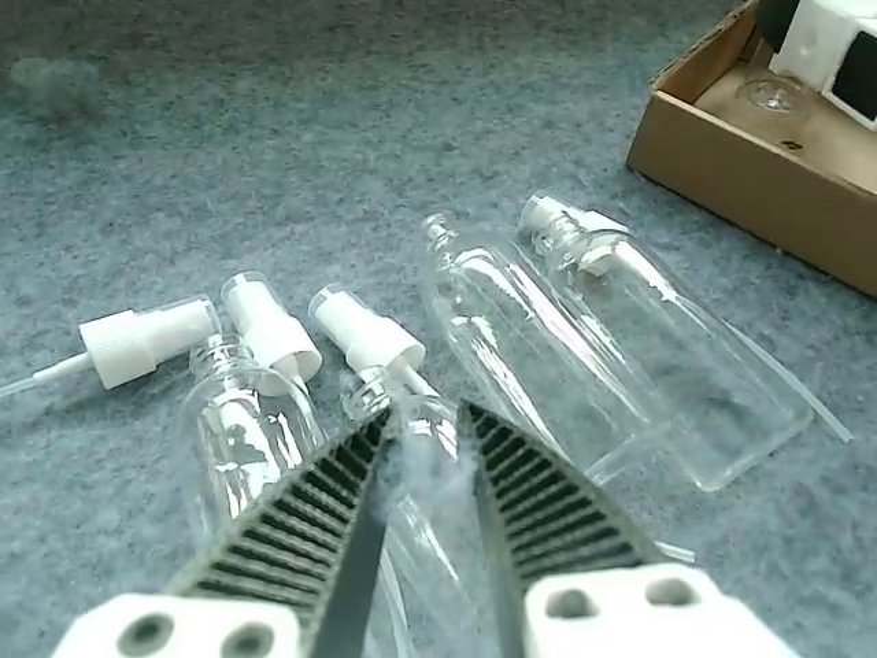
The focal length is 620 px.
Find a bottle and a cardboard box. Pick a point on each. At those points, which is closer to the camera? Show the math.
Bottle: pixel (737, 410), depth ≈ 22.7 cm
Cardboard box: pixel (805, 198), depth ≈ 25.8 cm
Compare the depths: 22.7 < 25.8
Closer to the camera: bottle
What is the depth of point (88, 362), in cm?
20.4
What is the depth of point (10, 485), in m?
0.189
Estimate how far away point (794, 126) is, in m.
0.338
